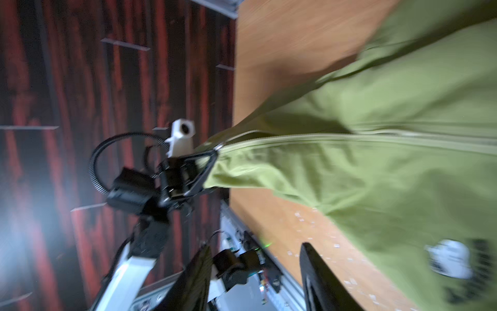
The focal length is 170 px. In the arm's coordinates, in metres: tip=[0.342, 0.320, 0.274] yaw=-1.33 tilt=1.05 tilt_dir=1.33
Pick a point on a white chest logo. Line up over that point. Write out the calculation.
White chest logo: at (449, 254)
Spot straight below the gripper: (400, 190)
Offset right in the image ≈ 0.047 m
Offset up in the image ≈ -0.044 m
Image right, in the arm's axes = (cos(yaw), sin(yaw)) = (cos(-1.33), sin(-1.33)) = (0.238, -0.971)
Image up, in the arm's axes = (-sin(yaw), cos(yaw)) = (0.971, 0.238)
Move = offset right * image right + offset up * image up = 0.047 * (0.238, -0.971) + (-0.044) * (0.971, 0.238) = (-0.032, -0.056) m
Target = tip + move = (0.342, 0.320) + (-0.032, -0.056) = (0.310, 0.264) m
Length of the move = sqrt((-0.032)^2 + (-0.056)^2) = 0.064 m
Lined up to begin with (within 0.02 m)? 0.064 >= 0.02, so no
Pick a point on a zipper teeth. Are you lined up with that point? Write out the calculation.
Zipper teeth: at (422, 139)
Spot straight below the gripper: (400, 190)
Offset right in the image ≈ 0.022 m
Offset up in the image ≈ 0.060 m
Image right, in the arm's axes = (cos(yaw), sin(yaw)) = (cos(-1.33), sin(-1.33)) = (0.238, -0.971)
Image up, in the arm's axes = (-sin(yaw), cos(yaw)) = (0.971, 0.238)
Move = offset right * image right + offset up * image up = 0.022 * (0.238, -0.971) + 0.060 * (0.971, 0.238) = (0.063, -0.007) m
Target = tip + move = (0.342, 0.320) + (0.063, -0.007) = (0.405, 0.313) m
Length of the move = sqrt(0.063^2 + (-0.007)^2) = 0.063 m
Lined up (within 0.02 m)? 0.063 >= 0.02, so no
